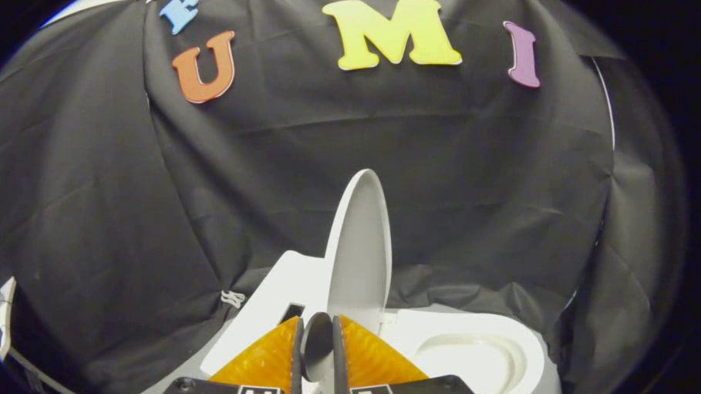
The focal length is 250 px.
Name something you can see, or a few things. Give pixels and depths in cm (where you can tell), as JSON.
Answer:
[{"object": "black cloth wall", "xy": [129, 211], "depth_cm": 74.1}, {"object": "toilet lid", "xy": [359, 250]}]

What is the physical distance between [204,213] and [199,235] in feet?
0.447

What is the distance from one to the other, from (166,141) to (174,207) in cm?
36.8

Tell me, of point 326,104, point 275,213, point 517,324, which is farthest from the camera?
point 275,213

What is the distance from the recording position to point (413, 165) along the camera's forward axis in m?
0.870

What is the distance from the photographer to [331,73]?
0.748m

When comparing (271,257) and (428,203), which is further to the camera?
(271,257)

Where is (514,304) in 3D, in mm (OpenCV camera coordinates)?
(846, 566, 915)

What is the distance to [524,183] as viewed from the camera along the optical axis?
0.793 m

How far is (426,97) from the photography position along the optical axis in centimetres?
72.9

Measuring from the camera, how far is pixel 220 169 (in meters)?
0.992

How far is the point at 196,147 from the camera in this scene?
3.026 ft

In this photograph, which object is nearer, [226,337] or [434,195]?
[226,337]

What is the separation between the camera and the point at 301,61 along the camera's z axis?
73.6 centimetres

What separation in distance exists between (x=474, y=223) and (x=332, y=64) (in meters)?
0.872

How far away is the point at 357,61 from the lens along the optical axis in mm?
699

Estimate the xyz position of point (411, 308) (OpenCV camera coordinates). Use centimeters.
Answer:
(35.5, 68.7, 121.4)

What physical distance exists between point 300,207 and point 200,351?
102.2 centimetres
